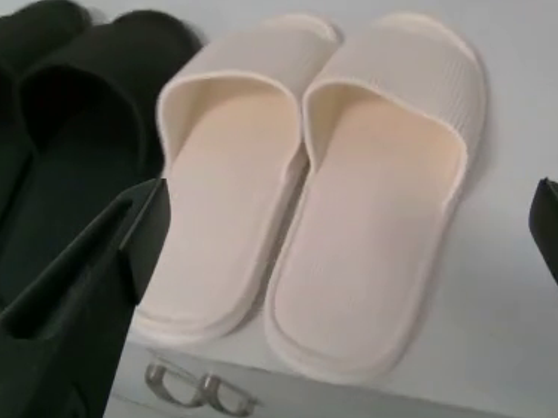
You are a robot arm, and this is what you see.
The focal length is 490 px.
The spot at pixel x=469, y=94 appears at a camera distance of 12.1 in.
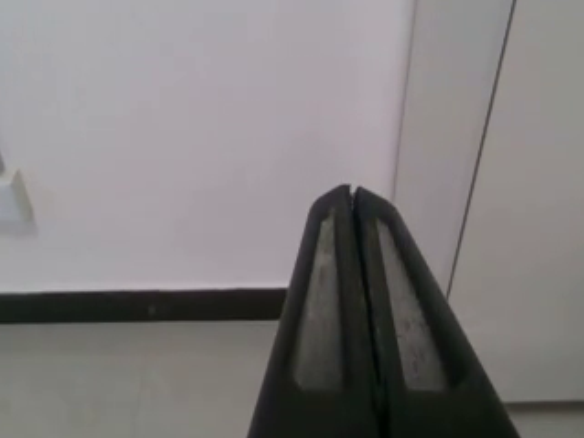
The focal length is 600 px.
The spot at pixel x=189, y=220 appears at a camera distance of 37.1 in.
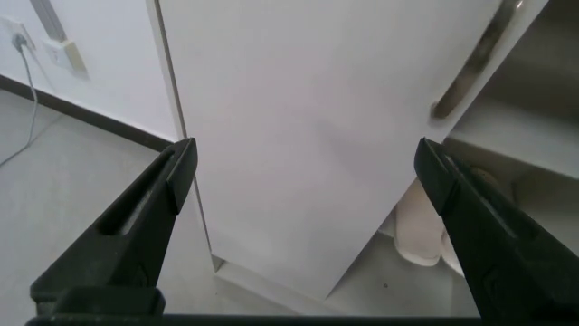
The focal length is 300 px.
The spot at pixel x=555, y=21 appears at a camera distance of 15.8 in.
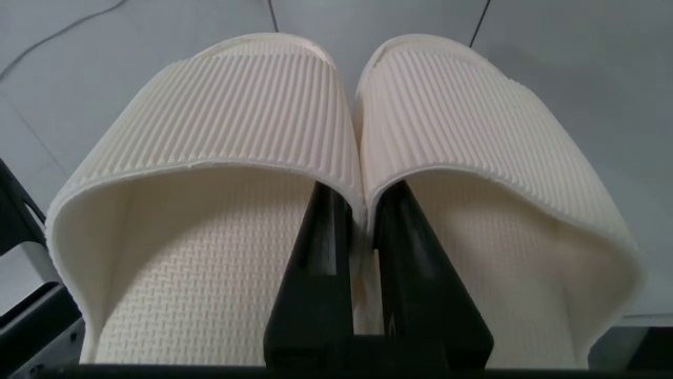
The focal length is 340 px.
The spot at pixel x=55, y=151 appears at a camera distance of 33.8 in.
